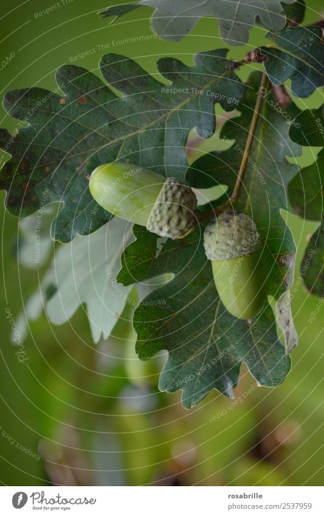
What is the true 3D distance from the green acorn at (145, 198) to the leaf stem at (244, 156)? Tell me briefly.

My estimate is 41 millimetres.

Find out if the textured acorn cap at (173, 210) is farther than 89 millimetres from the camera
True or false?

true

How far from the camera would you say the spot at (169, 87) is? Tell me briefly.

About 198 millimetres from the camera.

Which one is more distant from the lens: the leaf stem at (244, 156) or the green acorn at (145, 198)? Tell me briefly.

The leaf stem, by depth.

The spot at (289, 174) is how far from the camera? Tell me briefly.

209 millimetres.

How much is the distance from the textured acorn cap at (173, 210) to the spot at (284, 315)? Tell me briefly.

About 56 millimetres apart.

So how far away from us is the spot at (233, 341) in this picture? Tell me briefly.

The spot at (233, 341) sits about 213 millimetres away.

